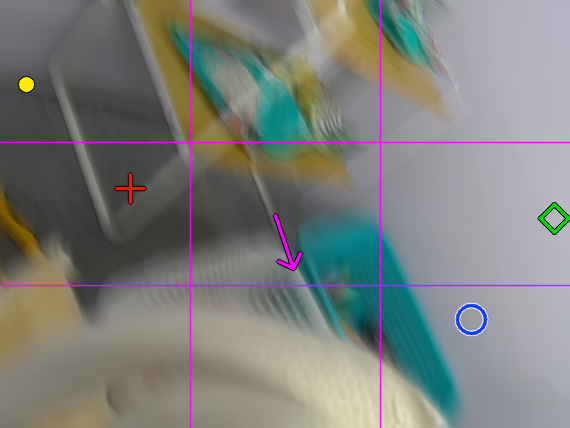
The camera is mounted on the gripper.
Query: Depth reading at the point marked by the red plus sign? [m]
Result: approximately 0.616 m
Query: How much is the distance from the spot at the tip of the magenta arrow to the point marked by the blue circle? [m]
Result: approximately 0.366 m
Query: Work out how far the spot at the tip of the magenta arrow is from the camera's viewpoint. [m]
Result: approximately 0.585 m
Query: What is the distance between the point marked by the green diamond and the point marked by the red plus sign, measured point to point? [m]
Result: approximately 0.619 m
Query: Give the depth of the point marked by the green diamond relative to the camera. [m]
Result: approximately 0.649 m
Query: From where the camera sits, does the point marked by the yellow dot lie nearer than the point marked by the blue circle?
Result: yep
